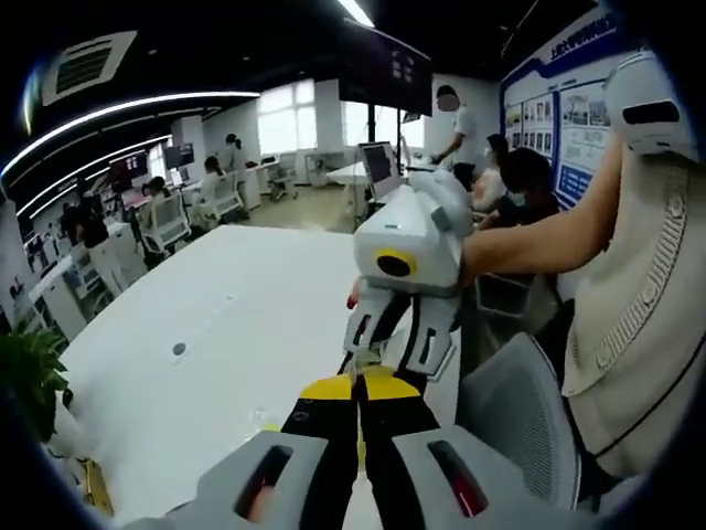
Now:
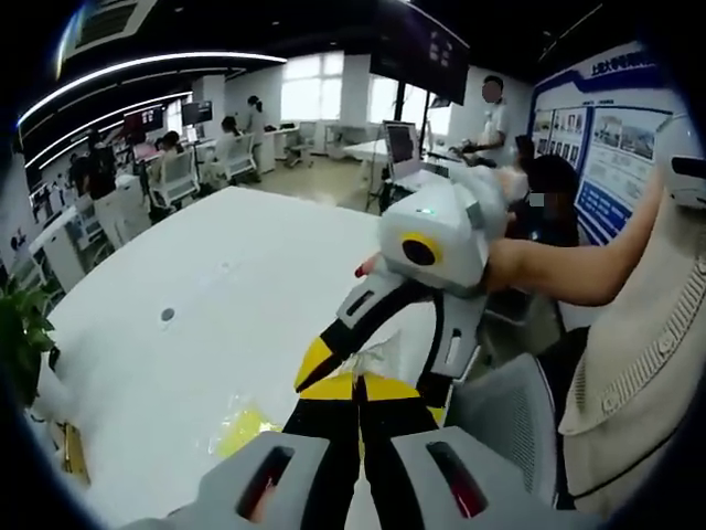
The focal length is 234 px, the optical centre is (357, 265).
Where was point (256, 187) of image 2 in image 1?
[245, 223]
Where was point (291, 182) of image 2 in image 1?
[279, 215]
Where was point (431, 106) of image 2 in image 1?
[403, 121]
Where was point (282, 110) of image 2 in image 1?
[261, 145]
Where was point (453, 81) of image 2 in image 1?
[419, 94]
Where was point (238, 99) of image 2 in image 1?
[217, 139]
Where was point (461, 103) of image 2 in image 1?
[430, 114]
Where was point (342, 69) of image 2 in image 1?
[313, 96]
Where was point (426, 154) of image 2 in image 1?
[405, 169]
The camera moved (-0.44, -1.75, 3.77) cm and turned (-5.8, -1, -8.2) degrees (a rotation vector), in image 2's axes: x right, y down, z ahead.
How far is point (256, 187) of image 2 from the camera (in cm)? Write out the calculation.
In image 1: (245, 223)
Lens distortion: too large to triangulate
Estimated depth ≈ 333.5 cm
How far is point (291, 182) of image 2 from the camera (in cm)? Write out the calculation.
In image 1: (279, 215)
Lens distortion: small
Corrected for the turn = (279, 215) rotated by (5.8, 1, 8.2) degrees = (291, 179)
Parallax in y = 179 - 182 = -3 px, too small to triangulate
Estimated depth ≈ 350.0 cm
